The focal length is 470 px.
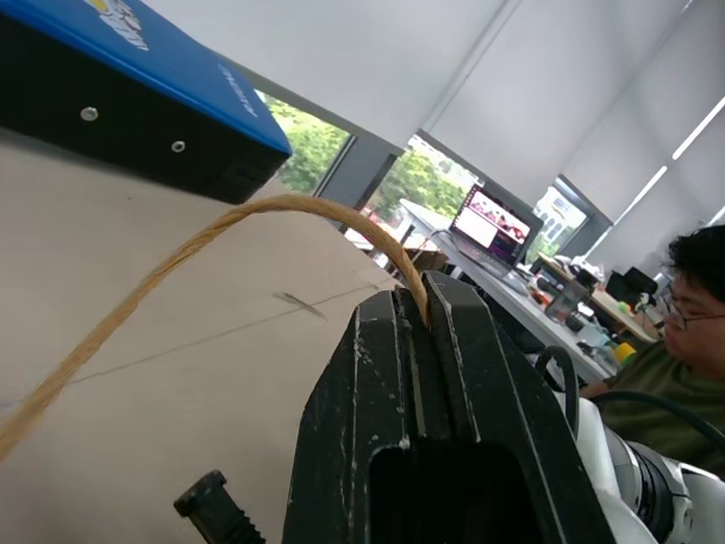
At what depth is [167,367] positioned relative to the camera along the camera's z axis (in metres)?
0.298

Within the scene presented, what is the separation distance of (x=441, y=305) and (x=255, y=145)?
0.474 meters

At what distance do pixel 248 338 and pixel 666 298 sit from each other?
36.33 inches

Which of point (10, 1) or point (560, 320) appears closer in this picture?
point (10, 1)

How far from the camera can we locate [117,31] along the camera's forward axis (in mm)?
387

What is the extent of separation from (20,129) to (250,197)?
262 millimetres

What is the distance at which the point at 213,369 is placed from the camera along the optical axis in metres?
0.322

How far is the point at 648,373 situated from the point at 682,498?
83.1cm

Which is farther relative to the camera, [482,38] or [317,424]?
[482,38]

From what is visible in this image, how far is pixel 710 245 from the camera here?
90.1cm

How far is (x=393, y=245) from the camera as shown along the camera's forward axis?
3.26 inches

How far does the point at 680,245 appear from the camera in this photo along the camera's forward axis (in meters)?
0.928

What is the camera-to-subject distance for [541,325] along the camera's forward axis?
4.219 feet

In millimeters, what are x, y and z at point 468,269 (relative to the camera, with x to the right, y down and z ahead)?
(317, -9, 1400)

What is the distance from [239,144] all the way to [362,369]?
0.473 meters

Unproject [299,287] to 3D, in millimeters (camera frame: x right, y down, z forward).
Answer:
(-69, 16, 514)

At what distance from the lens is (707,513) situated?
26.9 cm

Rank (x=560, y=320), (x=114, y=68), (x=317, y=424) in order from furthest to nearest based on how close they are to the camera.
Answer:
1. (x=560, y=320)
2. (x=114, y=68)
3. (x=317, y=424)

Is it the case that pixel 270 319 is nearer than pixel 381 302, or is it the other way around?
pixel 381 302

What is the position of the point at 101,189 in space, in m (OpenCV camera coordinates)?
(-0.232, -0.074, 0.415)

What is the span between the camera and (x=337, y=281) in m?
0.594

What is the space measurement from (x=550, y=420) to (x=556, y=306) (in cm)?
144.8

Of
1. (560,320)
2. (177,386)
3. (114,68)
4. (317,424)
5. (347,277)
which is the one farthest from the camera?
(560,320)
